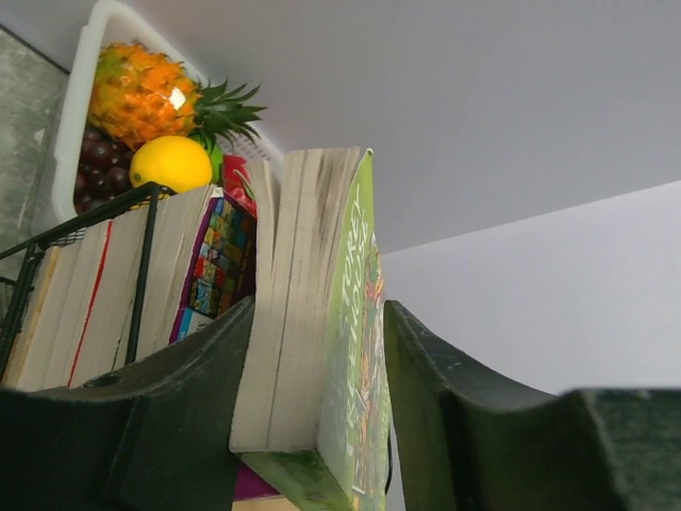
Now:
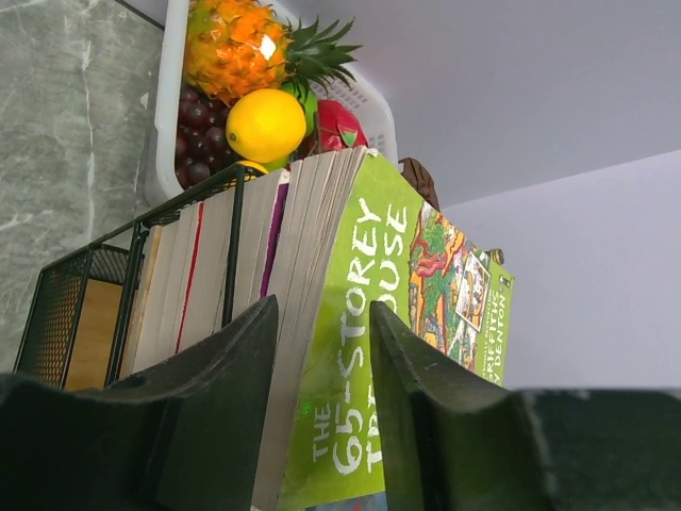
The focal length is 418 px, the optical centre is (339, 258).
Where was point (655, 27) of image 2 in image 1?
[501, 118]
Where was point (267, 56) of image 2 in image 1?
[176, 107]
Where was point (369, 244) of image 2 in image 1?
moved
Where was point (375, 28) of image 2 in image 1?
[279, 94]
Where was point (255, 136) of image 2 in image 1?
[161, 178]
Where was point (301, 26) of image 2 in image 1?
[210, 85]
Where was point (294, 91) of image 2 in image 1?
[201, 142]
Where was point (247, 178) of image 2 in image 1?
[160, 196]
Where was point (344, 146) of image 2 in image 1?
[248, 198]
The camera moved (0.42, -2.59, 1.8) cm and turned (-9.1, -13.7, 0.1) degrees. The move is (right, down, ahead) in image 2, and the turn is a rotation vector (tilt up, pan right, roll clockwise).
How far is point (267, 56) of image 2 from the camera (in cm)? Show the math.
In image 1: (176, 107)
Lens distortion: small
Corrected for the turn = (176, 107) rotated by (9.1, 13.7, -0.1) degrees = (276, 39)
Parallax in y = 39 - 56 = -17 px
Pixels from centre = 39 - 258 = -219 px
Depth = (focal length × move down - pixels from centre × move ahead) / parallax = (418 × (-2.59) - (-219) × 1.8) / (-17) = (-1082.62 - (-394.2)) / (-17) = -688.42 / (-17) = 40.5 cm
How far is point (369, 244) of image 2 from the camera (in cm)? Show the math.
In image 1: it moved, so can't triangulate
Depth by eye ≈ 16.3 cm
